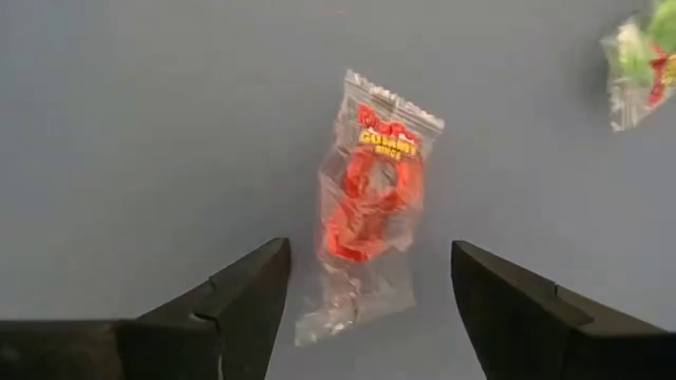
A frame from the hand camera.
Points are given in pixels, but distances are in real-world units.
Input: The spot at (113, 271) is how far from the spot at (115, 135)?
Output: about 4.0 cm
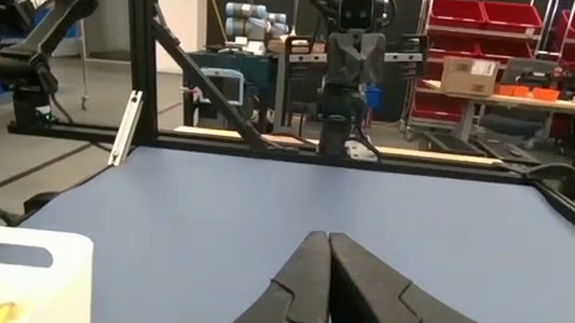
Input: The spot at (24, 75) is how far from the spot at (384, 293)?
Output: about 87.5 cm
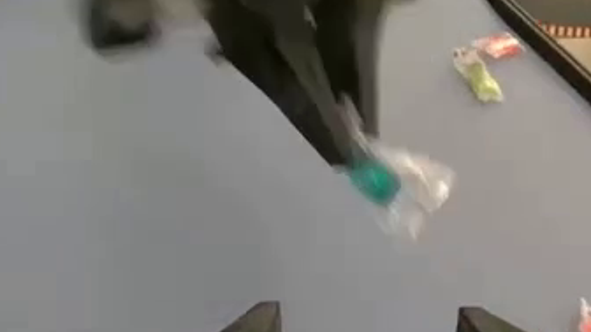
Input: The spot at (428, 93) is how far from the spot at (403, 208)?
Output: about 30.2 cm
